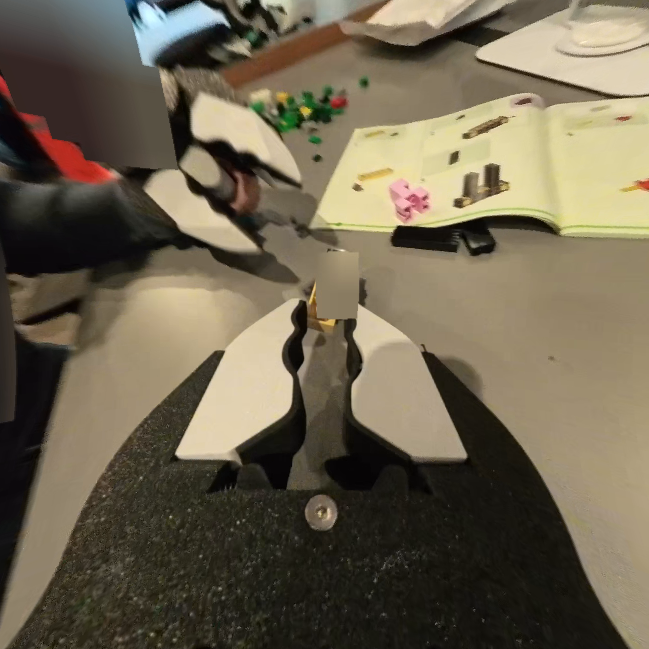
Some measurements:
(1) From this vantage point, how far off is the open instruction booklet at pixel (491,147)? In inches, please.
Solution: Approx. 9.1 inches.
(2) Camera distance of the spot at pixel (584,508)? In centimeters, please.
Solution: Approx. 11.3 centimeters.
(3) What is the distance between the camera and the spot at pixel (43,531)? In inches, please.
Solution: Approx. 6.4 inches.
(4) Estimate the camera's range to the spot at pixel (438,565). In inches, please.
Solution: Approx. 1.7 inches.
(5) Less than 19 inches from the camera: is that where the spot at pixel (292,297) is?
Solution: Yes.
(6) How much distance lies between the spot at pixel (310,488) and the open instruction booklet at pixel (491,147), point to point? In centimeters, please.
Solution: Approx. 29.4 centimeters.
